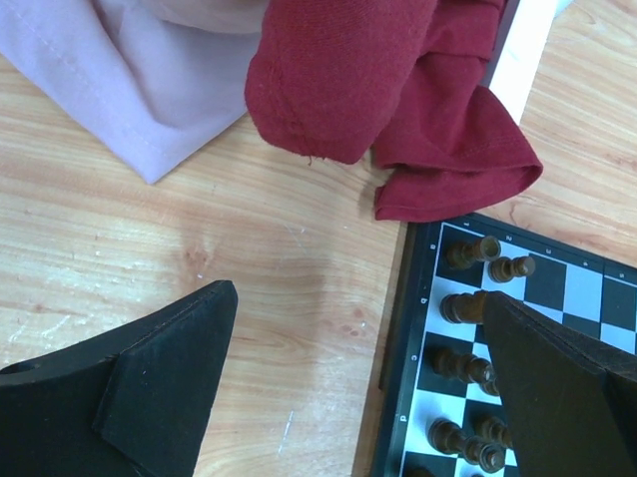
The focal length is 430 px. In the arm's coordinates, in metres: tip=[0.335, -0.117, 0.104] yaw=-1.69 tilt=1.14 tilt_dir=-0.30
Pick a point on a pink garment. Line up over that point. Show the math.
Pink garment: pixel (142, 75)
Where the gripper would land: (300, 313)
Error right in the image ≈ -0.089 m
Error up in the image ≈ 0.110 m
Image right, in the arm's axes = (cos(yaw), sin(yaw)) = (cos(-1.69), sin(-1.69)) = (-0.119, -0.993)
Image up, in the arm's axes = (-sin(yaw), cos(yaw)) = (0.993, -0.119)
Move = error right × image right + error up × image up = -0.089 × (-0.119, -0.993) + 0.110 × (0.993, -0.119) = (0.120, 0.075) m
Goal = tip + move = (0.335, -0.117) + (0.120, 0.075) = (0.455, -0.042) m
Length of the move = √(0.120² + 0.075²) = 0.142 m
Lined up before the move (within 0.02 m)? 0.142 ≥ 0.02, so no
